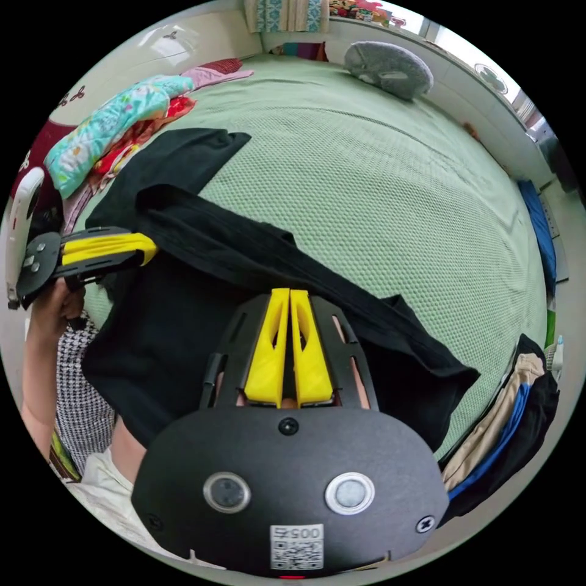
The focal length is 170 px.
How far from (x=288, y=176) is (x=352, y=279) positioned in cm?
16.9

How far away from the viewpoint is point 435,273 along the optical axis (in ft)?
0.615

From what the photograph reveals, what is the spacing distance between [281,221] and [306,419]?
0.664 ft

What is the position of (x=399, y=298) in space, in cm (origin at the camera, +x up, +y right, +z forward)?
(-0.2, 12.8, 17.9)

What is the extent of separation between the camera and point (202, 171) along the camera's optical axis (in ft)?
0.660

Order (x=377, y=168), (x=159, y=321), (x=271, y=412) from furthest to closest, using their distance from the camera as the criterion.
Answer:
(x=377, y=168) → (x=159, y=321) → (x=271, y=412)

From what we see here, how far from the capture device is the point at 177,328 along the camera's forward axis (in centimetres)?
18.0

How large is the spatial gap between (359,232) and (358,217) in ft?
0.078

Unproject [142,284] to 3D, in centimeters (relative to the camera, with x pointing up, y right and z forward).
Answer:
(1.7, -20.6, 18.3)

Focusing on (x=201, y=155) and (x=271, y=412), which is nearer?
(x=271, y=412)

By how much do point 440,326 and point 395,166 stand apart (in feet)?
0.886

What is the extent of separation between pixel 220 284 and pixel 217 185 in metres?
0.154

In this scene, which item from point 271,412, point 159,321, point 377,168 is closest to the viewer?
point 271,412

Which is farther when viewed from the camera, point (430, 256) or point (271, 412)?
point (430, 256)

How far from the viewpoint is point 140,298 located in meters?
0.180

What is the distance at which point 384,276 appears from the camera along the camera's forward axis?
0.189 metres

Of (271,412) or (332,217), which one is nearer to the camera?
(271,412)

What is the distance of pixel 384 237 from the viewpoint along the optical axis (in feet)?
0.642

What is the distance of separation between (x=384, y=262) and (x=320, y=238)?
8.4cm

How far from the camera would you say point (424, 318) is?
0.180 metres

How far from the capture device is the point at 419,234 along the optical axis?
0.644ft

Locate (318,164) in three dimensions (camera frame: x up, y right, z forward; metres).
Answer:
(0.198, 0.041, 0.210)

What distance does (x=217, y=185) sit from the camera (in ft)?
0.684
